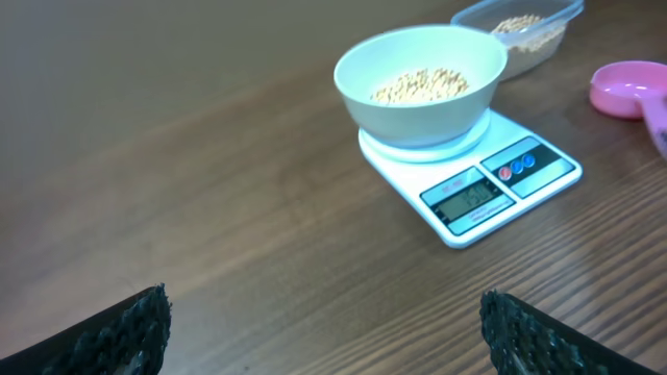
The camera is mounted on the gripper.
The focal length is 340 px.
Lateral shift needed to align the end effector with the scale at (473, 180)? Tell me briefly.
Answer:
13.2 cm to the right, roughly.
Could you tell me the side and height adjustment to line the gripper up with the white bowl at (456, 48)? Tell me briefly.
Answer:
Move 13.7 cm to the right and 4.7 cm up.
How far in the gripper's pointing direction does the white bowl lie beyond the fingertips? Tell me briefly.
Answer:
I'd say 33.6 cm.
From the fingertips, how far forward (along the gripper axis) is the scale? Tell me briefly.
Answer:
That'd be 22.0 cm.
